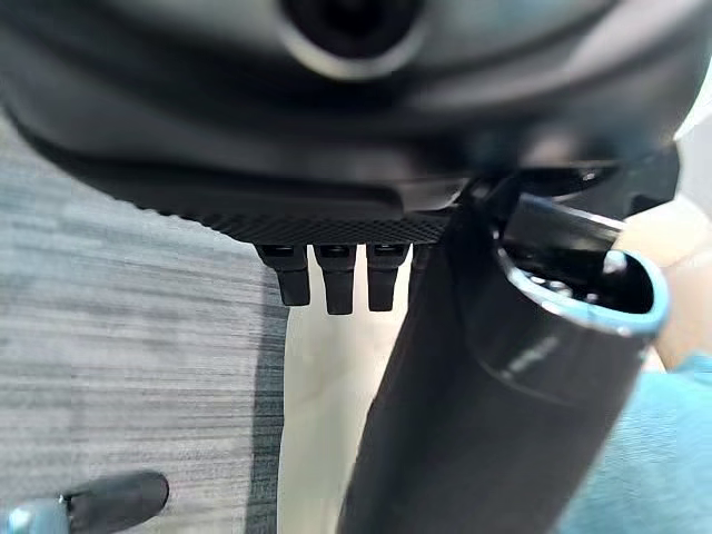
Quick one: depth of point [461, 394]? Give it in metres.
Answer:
Roughly 0.061 m
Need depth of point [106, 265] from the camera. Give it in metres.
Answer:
Roughly 0.604 m
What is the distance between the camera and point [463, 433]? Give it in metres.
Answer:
Roughly 0.063 m
